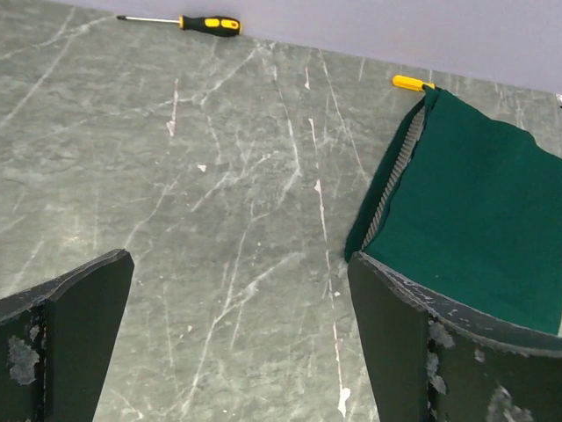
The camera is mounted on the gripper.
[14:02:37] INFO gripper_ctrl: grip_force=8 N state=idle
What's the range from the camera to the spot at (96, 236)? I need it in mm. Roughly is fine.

roughly 457 mm

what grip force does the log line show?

8 N

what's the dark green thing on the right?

it's a folded piece of fabric, maybe a garment, with a grey ribbed strip along one edge.

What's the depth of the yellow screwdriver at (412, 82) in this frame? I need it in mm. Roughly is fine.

roughly 734 mm

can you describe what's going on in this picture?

two dark, scuffed gripper fingers reach in over a grey marble-look surface with pale veins. a folded dark green cloth item lies on the right with a bit of something yellow poking out behind it, and a black and yellow screwdriver lies near the top. a plain pale lavender surface runs along the top edge.

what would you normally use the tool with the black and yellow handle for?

it's for tightening or loosening screws.

